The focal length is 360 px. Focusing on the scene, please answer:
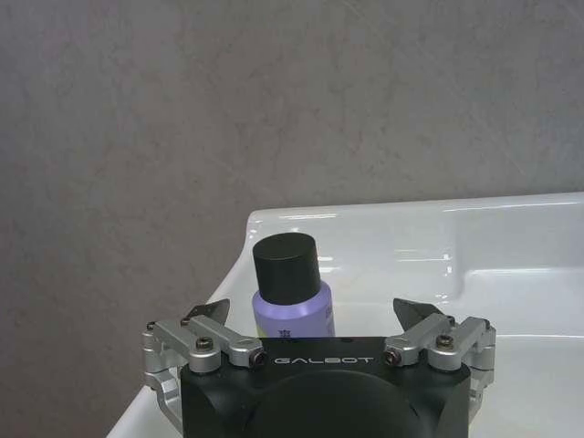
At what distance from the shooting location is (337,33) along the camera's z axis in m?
0.333

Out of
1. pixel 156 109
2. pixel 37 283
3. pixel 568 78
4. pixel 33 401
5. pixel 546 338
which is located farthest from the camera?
pixel 33 401

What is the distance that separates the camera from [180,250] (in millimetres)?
468

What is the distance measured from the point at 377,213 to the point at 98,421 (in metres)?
0.648

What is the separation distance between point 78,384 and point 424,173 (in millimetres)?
662

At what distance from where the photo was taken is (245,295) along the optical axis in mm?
333

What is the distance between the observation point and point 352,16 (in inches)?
12.81

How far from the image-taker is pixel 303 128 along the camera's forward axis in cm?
37.4

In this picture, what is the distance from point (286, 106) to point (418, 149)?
14.1cm

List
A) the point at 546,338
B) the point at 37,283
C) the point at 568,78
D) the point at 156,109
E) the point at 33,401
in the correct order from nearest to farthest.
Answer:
the point at 546,338
the point at 568,78
the point at 156,109
the point at 37,283
the point at 33,401

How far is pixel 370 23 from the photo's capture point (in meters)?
0.324

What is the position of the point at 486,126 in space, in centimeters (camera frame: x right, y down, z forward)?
(18.3, -9.3, 33.8)

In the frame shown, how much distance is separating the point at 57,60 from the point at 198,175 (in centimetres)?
20.1

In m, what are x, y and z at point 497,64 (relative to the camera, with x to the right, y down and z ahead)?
(0.182, -0.143, 0.317)

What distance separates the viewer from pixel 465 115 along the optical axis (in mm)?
338

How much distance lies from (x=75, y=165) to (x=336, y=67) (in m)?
0.342

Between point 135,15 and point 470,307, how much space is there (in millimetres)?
431

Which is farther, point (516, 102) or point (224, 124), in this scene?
point (224, 124)

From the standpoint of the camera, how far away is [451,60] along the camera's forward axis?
32.3 centimetres

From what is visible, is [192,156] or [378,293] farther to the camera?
[192,156]

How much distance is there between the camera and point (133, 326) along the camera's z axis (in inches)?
21.23

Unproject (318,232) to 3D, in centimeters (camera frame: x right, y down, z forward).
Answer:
(2.7, 0.8, 38.0)

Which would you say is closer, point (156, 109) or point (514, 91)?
point (514, 91)
